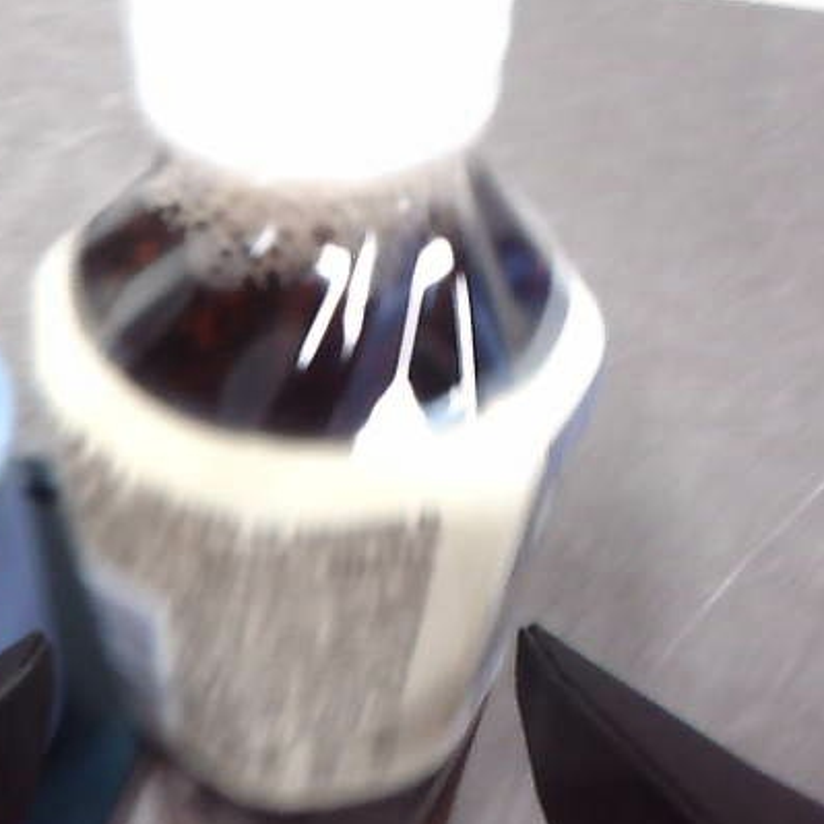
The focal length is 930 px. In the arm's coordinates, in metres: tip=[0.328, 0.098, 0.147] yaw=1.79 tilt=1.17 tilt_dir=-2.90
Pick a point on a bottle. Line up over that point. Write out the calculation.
Bottle: at (319, 352)
Going straight down, the gripper lands at: (290, 660)
Error right in the picture ~ 0.005 m
Error up in the picture ~ -0.004 m
Picture right, in the arm's axes = (cos(yaw), sin(yaw)) = (cos(1.79), sin(1.79)) = (-0.217, 0.976)
Picture up, in the arm's axes = (-sin(yaw), cos(yaw)) = (-0.976, -0.217)
Move = error right * picture right + error up * picture up = 0.005 * (-0.217, 0.976) + (-0.004) * (-0.976, -0.217) = (0.003, 0.006) m
New position = tip + move = (0.328, 0.098) + (0.003, 0.006) = (0.331, 0.104) m
Distance to move = sqrt(0.003**2 + 0.006**2) = 0.007 m
Lined up to begin with (within 0.02 m)? 0.007 < 0.02, so yes
